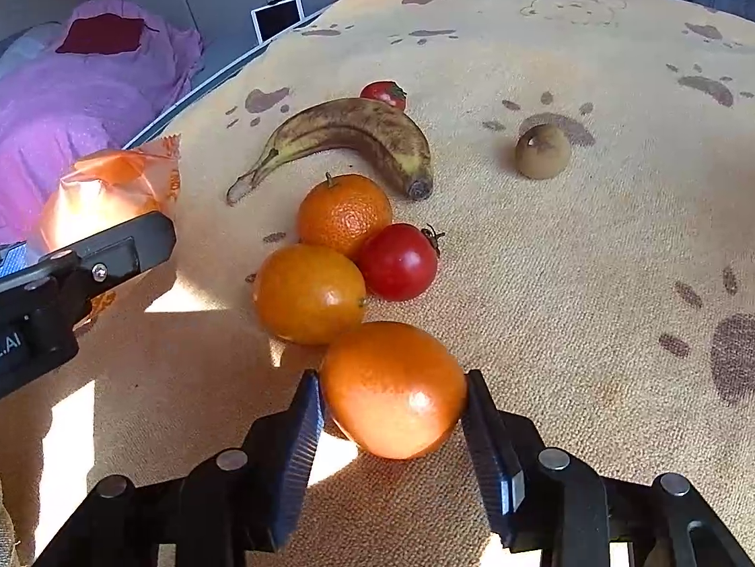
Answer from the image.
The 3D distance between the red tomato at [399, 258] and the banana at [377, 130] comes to 88 millimetres.
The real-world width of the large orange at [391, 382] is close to 40 millimetres.
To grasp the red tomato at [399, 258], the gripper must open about 30 millimetres.
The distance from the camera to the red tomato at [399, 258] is 151 millimetres.
